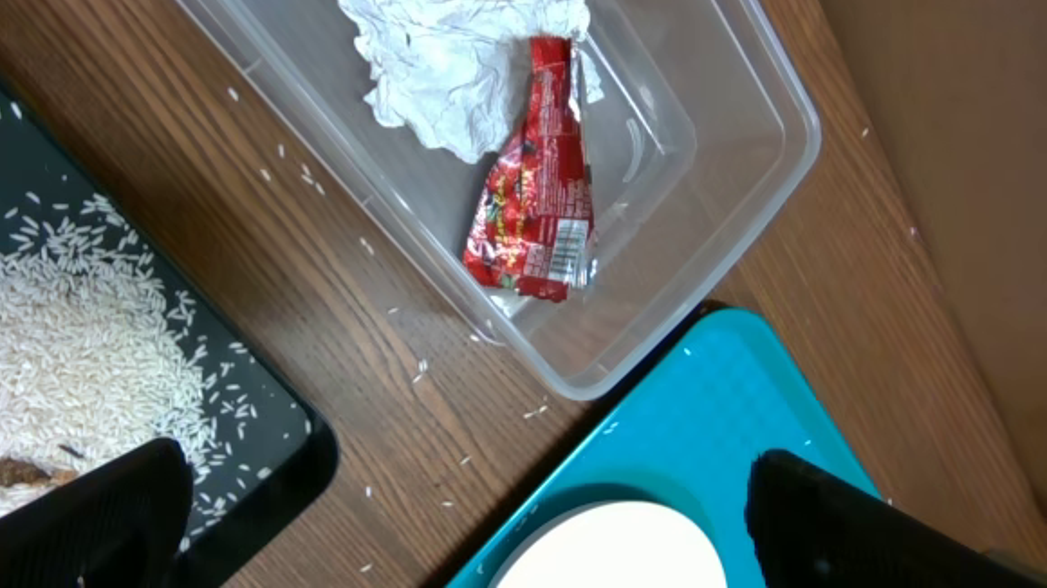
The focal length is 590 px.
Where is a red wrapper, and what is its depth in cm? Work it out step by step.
Pixel: (531, 229)
Endpoints: (518, 291), (573, 71)
Span in pixels = √((573 − 518)² + (291 − 71)²) = 227 px
Physical span ≈ 11.5 cm
Depth = focal length × physical span ÷ span in pixels = 590 × 11.5 ÷ 227 = 29.9 cm
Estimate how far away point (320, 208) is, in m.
0.301
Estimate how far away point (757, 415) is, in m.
0.413
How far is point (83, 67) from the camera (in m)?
0.260
